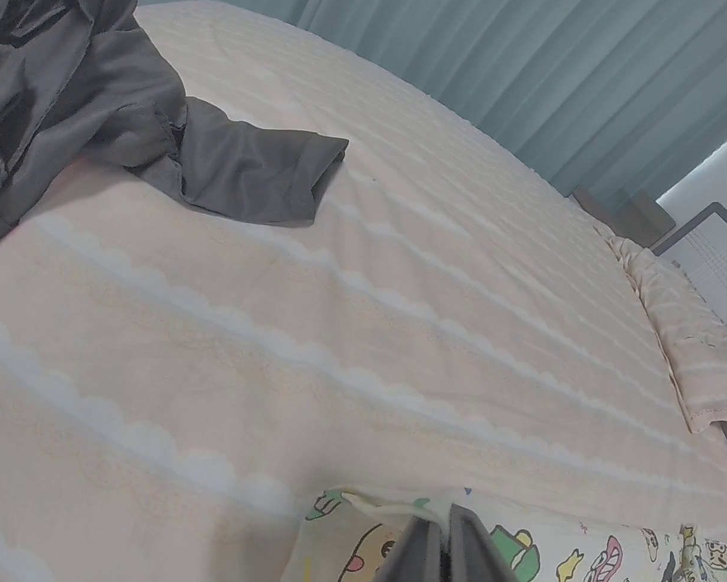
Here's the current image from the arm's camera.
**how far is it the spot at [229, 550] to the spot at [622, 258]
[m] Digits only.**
1.050

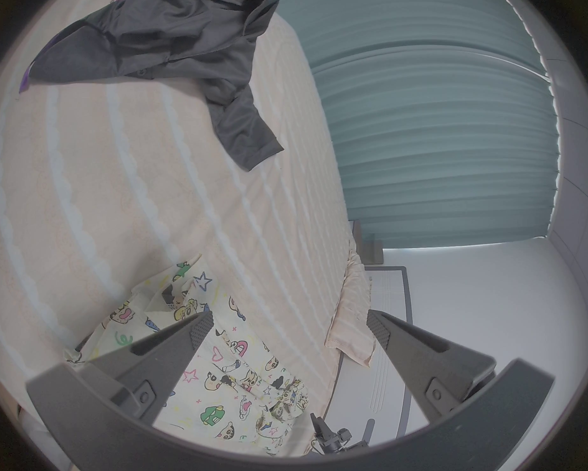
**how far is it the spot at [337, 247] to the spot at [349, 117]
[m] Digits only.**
1.039

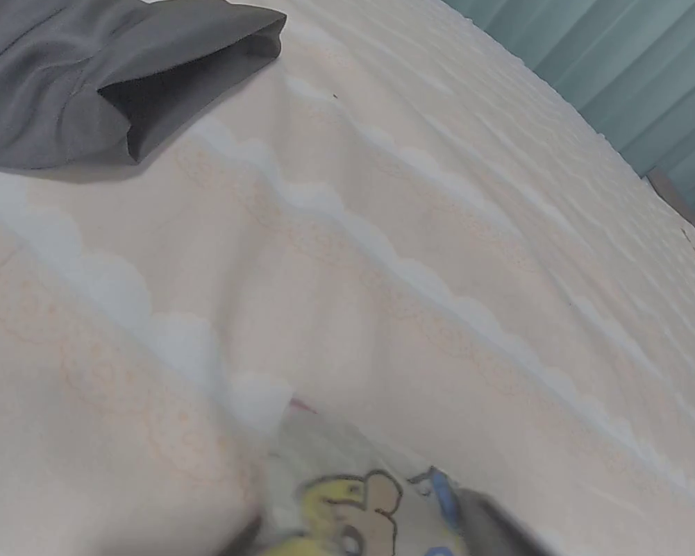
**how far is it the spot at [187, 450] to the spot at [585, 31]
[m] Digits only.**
1.323

